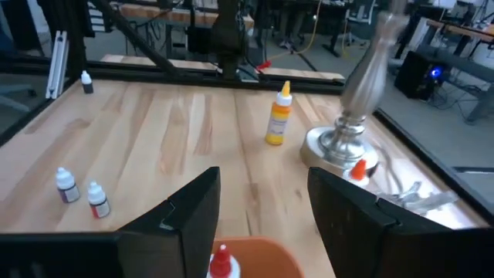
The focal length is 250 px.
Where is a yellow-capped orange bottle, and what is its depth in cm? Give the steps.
Position in the image: (282, 105)
Edges: (273, 144), (287, 81)
Size in the image = √((287 − 273)² + (144 − 81)²) = 65 px
Actual size ≈ 11.7 cm
Depth = focal length × actual size ÷ size in the image = 250 × 11.7 ÷ 65 = 45.0 cm
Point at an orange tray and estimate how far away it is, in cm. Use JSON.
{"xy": [265, 259], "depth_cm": 21.7}
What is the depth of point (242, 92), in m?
0.649
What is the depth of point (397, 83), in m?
3.235
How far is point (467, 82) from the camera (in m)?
2.998
